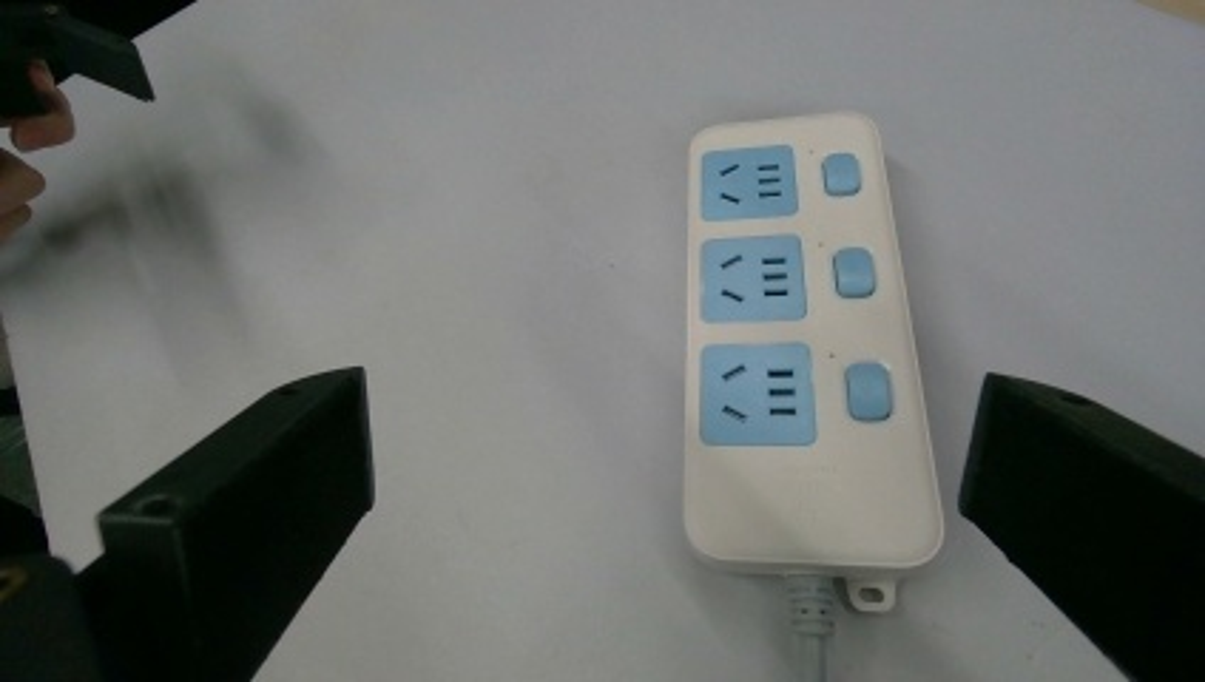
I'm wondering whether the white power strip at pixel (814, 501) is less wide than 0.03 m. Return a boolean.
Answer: False
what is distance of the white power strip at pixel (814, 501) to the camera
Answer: 173 mm.
